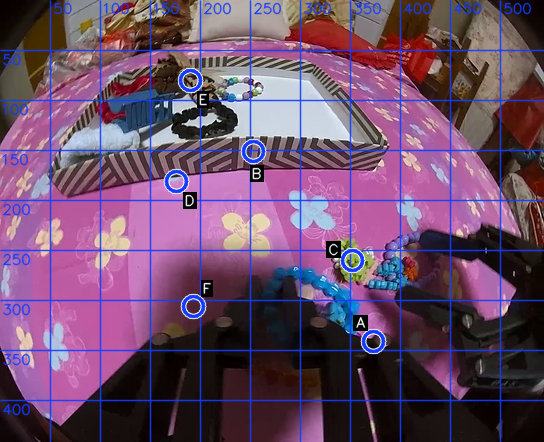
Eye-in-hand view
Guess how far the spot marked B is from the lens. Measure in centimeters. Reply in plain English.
The distance between the lens and the spot marked B is 15.2 cm.
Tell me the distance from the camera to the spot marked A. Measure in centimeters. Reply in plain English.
The spot marked A appears at a camera distance of 6.6 cm.
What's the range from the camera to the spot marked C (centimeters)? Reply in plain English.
As far as I can tell, the spot marked C is 13.1 cm from the camera.
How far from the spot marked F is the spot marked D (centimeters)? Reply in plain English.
The spot marked D and the spot marked F are 10.1 cm apart.
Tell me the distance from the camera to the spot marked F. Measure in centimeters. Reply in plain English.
Seen from the camera, the spot marked F lies at a depth of 11.7 cm.
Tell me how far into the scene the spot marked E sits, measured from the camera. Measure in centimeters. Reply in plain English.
In camera coordinates, the spot marked E has a depth of 20.0 cm.
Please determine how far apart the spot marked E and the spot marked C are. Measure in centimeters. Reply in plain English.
The estimated distance from the spot marked C to the spot marked E is 26.8 cm.
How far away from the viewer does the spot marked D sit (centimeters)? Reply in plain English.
From where the picture was taken, the spot marked D is about 15.8 cm away.
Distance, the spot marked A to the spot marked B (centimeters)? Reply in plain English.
The estimated distance from the spot marked B to the spot marked A is 14.4 cm.
